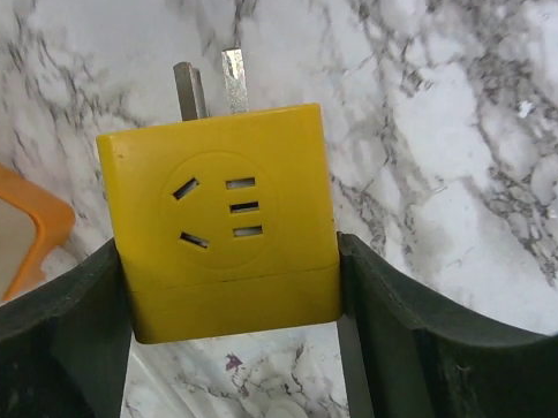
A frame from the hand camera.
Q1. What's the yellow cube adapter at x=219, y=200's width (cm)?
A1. Around 5.7 centimeters.

